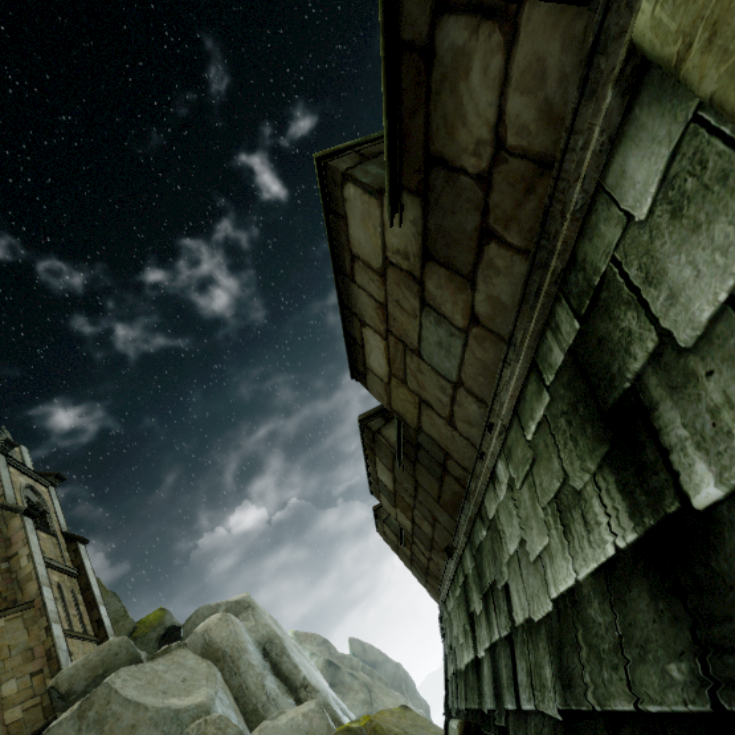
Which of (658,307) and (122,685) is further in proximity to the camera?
(122,685)

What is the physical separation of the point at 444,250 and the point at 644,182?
4.56 feet

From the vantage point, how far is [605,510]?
5.01 ft

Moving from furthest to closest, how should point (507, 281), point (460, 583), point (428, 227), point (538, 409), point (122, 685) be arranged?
point (122, 685), point (460, 583), point (428, 227), point (507, 281), point (538, 409)

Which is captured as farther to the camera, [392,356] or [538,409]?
[392,356]

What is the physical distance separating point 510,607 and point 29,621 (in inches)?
812

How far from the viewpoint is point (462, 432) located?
3592mm

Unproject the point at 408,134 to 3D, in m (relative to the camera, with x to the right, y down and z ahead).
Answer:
(0.21, -1.22, 2.18)

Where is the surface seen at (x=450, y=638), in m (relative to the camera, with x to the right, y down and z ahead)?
(1.23, 3.99, 6.44)

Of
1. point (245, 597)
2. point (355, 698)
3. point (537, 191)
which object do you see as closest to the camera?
point (537, 191)

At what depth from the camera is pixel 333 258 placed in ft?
12.1

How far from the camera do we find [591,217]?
1.40 meters

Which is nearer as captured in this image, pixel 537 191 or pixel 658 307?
pixel 658 307

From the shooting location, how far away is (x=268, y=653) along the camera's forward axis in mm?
19754

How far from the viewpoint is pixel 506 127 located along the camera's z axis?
174 cm

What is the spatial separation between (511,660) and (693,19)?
340cm

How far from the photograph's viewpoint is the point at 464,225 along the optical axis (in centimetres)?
224

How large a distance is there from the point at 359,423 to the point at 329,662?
6863 centimetres

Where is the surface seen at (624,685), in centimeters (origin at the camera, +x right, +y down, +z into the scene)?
(82, 101, 141)

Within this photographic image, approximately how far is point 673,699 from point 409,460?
3.96 meters

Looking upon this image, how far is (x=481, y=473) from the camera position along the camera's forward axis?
3428 mm

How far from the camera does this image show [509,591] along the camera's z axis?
297 cm

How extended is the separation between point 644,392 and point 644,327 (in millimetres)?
195
